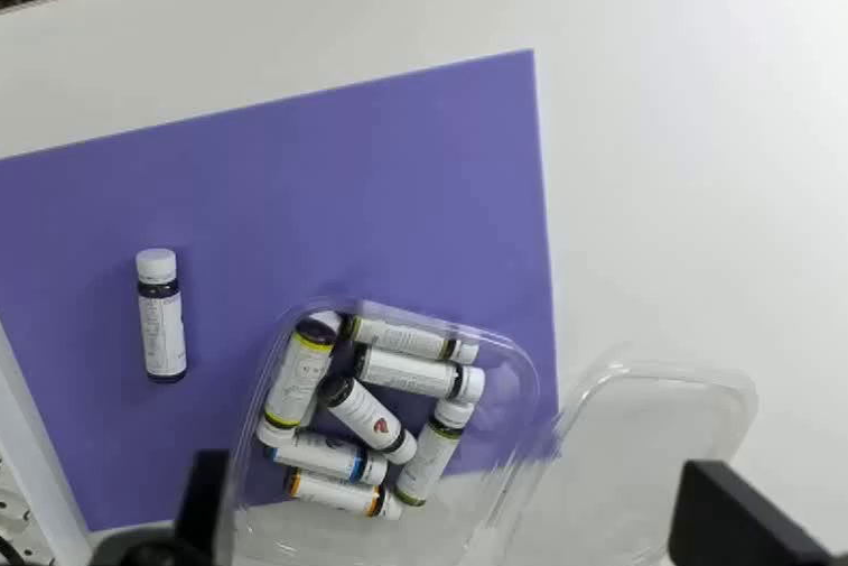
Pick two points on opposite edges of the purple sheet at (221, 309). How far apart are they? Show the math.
Actual size ~ 32.4 cm
Edges: (15, 354), (544, 239)
Apparent size = sqrt((544 - 15)**2 + (354 - 239)**2) = 541 px
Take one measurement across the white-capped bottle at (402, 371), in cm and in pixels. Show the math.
Actual size ~ 7.9 cm
Edges: (355, 362), (482, 387)
Apparent size = sqrt((482 - 355)**2 + (387 - 362)**2) = 129 px
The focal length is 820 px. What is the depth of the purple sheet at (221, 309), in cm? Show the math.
Depth = focal length * actual size / apparent size = 820 * 32.4 / 541 = 49.1 cm
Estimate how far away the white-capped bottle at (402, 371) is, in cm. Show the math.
Depth = focal length * actual size / apparent size = 820 * 7.9 / 129 = 50.2 cm
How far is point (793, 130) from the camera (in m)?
0.443
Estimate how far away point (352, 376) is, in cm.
49.2
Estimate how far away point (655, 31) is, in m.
0.417
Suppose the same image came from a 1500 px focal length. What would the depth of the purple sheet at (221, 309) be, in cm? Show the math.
Depth = focal length * actual size / apparent size = 1500 * 32.4 / 541 = 89.8 cm
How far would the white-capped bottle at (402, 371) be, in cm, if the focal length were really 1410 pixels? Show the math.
Depth = focal length * actual size / apparent size = 1410 * 7.9 / 129 = 86.3 cm
